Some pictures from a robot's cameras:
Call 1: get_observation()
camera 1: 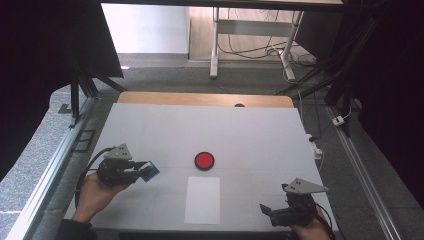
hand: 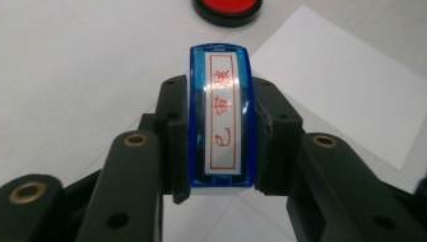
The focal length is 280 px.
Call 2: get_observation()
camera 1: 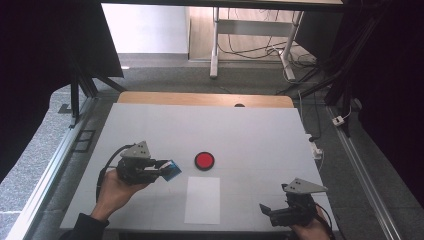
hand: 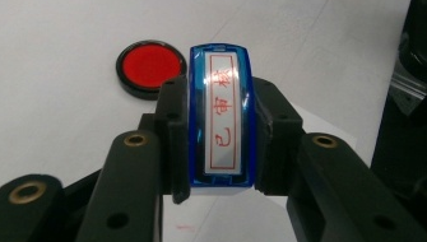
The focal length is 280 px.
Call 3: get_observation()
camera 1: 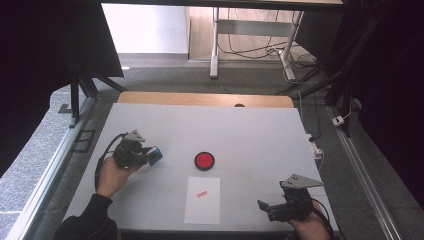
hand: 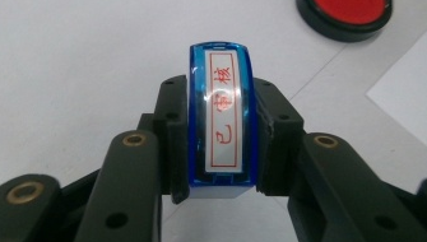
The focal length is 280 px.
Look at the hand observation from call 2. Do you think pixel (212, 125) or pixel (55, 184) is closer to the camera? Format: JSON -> {"estimate": "pixel (55, 184)"}
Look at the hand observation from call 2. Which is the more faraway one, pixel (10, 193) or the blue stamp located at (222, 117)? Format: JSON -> {"estimate": "blue stamp located at (222, 117)"}
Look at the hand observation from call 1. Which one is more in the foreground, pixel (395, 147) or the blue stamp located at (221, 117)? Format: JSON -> {"estimate": "blue stamp located at (221, 117)"}
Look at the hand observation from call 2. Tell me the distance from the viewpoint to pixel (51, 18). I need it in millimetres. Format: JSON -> {"estimate_mm": 295}
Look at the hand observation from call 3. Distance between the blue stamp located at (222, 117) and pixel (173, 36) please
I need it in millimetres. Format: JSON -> {"estimate_mm": 117}
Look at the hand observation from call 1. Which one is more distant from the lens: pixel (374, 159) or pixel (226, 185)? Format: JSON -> {"estimate": "pixel (374, 159)"}
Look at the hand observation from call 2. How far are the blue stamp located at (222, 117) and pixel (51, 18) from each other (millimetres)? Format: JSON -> {"estimate_mm": 290}
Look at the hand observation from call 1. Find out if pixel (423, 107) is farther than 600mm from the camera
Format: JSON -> {"estimate": false}
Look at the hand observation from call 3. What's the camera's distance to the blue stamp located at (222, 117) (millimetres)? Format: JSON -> {"estimate_mm": 96}
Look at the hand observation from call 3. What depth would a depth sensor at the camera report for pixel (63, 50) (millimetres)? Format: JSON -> {"estimate_mm": 178}
